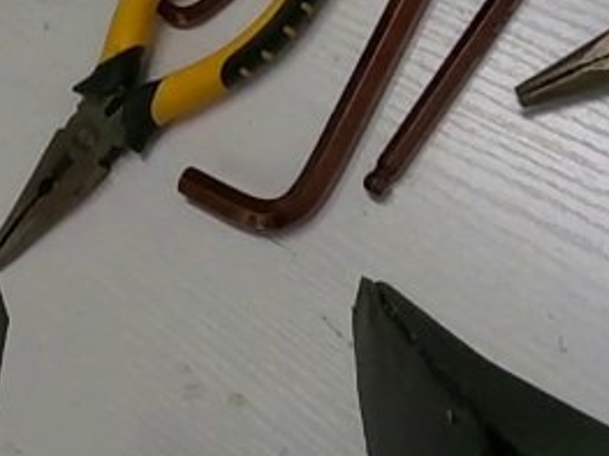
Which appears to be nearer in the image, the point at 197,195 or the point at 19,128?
the point at 197,195

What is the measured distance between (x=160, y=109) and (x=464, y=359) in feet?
0.687

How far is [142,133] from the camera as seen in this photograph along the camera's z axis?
1.010 feet

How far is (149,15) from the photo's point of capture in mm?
308

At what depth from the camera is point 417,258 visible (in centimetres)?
28.4

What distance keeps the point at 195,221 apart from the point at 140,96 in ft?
0.152

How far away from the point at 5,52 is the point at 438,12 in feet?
0.537

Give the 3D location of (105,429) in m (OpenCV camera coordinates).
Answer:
(-0.068, 0.068, 0.305)

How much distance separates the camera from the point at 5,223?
0.321m

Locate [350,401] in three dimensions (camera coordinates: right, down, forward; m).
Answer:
(0.013, 0.053, 0.284)

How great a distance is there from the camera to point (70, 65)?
0.329 meters

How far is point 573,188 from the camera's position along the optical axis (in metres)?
0.274

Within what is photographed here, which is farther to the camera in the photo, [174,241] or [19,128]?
[19,128]

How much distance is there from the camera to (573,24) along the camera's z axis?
28.0 centimetres

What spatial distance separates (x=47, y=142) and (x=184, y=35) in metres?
0.064

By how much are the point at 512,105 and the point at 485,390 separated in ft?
0.635

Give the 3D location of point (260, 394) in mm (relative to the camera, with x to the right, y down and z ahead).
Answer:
(-15, 53, 292)

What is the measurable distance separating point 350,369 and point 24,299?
0.122m

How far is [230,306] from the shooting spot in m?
0.298

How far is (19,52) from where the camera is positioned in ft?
1.102
